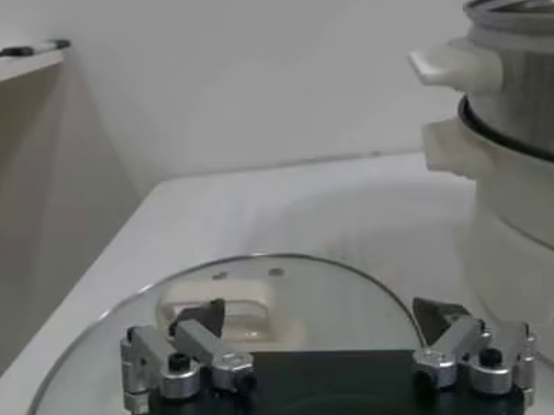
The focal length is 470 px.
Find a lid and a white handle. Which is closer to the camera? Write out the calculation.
Lid: pixel (306, 303), depth ≈ 39.0 cm
White handle: pixel (457, 66), depth ≈ 27.0 cm
Compare the depths: 27.0 < 39.0
Answer: white handle
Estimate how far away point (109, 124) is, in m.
0.684
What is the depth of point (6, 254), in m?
0.784
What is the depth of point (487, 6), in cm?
34.8
